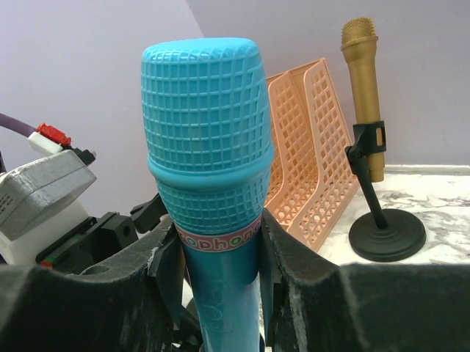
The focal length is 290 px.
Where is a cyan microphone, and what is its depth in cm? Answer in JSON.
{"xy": [206, 102], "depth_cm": 7.5}
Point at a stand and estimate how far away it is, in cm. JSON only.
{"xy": [387, 235], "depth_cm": 44.0}
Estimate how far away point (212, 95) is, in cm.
7.5
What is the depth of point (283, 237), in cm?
10.1
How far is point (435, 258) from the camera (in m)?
0.393
